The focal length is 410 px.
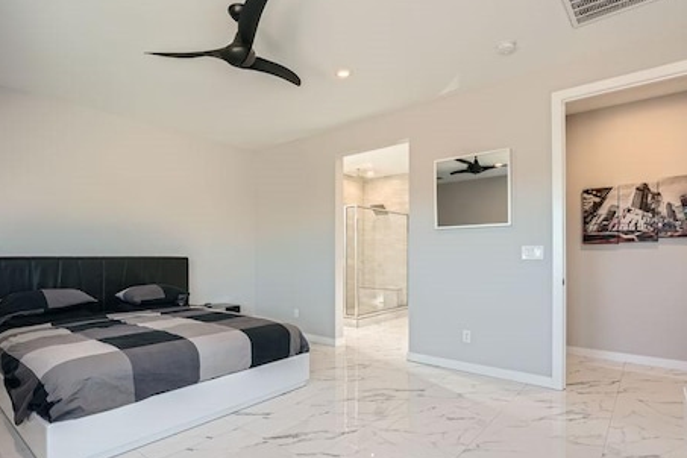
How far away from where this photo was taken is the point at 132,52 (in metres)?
2.95

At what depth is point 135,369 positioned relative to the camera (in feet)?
6.91

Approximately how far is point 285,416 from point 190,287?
272cm

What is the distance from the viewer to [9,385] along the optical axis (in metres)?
2.07

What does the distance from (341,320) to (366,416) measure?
2.24 metres

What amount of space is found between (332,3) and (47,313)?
320 cm

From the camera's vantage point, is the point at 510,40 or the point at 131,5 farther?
the point at 510,40

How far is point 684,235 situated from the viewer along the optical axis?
4107 millimetres

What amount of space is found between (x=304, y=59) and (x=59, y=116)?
8.22 feet

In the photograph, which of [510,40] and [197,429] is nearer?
[197,429]

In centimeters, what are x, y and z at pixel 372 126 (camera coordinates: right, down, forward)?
(28, -110, 460)

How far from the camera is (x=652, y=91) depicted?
4.14 m

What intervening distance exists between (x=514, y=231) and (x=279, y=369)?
227cm

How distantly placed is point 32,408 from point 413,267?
10.8 ft

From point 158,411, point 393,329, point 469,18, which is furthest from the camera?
point 393,329

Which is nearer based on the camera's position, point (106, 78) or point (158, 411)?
point (158, 411)

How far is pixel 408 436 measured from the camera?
8.04ft

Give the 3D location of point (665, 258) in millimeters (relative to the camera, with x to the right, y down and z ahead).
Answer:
(2977, 300, 4197)

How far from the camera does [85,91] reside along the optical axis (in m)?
3.60

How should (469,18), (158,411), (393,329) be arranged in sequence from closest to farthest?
(158,411) < (469,18) < (393,329)

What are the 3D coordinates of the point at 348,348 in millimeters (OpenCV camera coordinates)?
(28, 1404, 4732)

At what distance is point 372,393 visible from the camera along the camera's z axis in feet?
10.4

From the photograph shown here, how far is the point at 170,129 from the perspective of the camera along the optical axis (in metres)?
4.70
